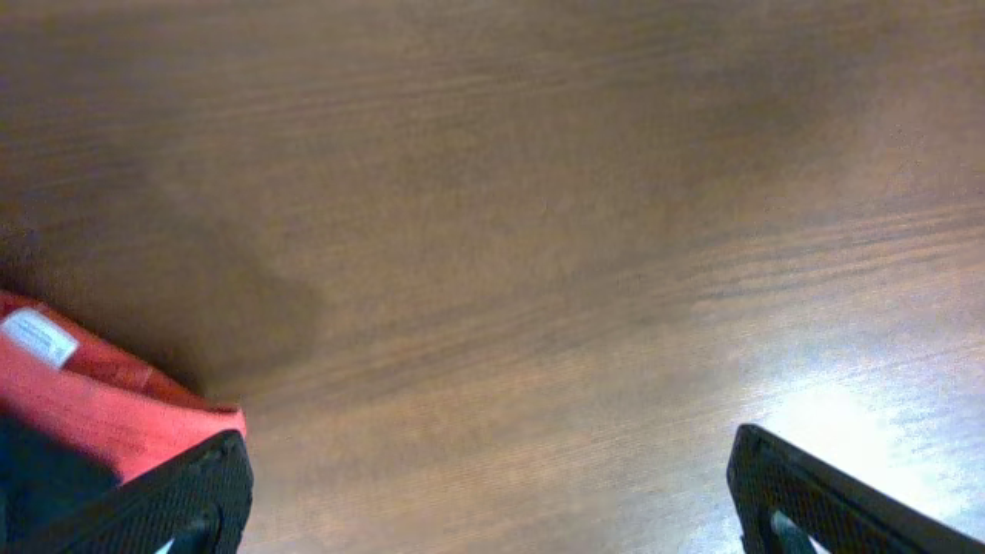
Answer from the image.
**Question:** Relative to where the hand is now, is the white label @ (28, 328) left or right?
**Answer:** left

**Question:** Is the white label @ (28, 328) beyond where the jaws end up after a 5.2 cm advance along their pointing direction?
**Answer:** yep

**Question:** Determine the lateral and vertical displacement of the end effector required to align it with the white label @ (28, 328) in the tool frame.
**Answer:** left by 21.3 cm; down by 4.8 cm

